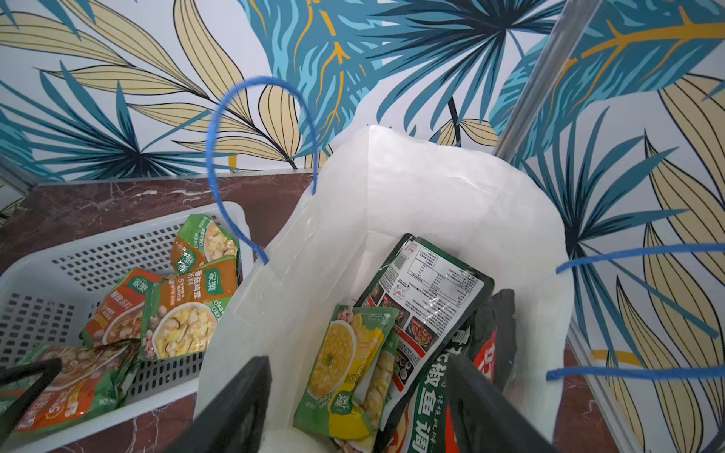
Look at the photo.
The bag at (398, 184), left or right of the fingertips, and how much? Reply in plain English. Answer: The lateral move that lines the hand up with the bag at (398, 184) is 5.3 centimeters right.
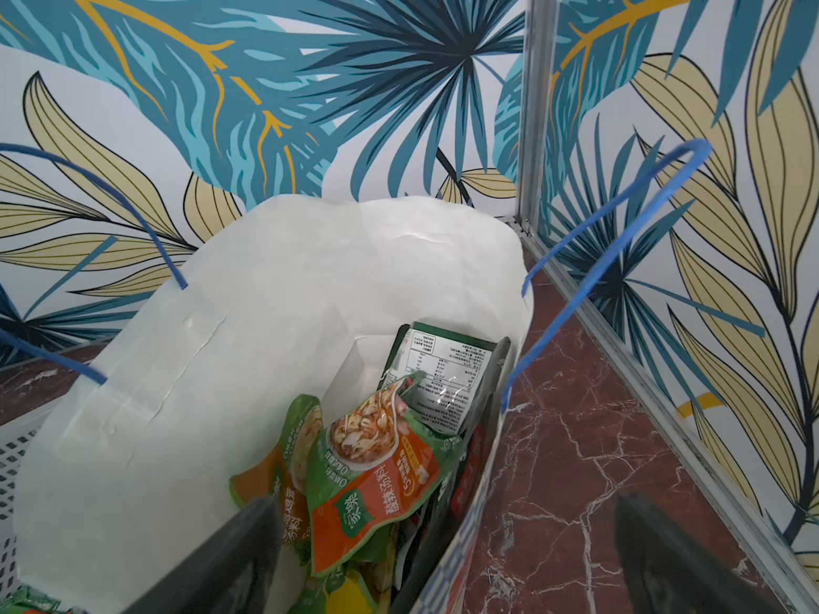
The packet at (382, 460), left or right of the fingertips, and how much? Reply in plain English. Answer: The lateral move that lines the hand up with the packet at (382, 460) is 5.9 centimeters left.
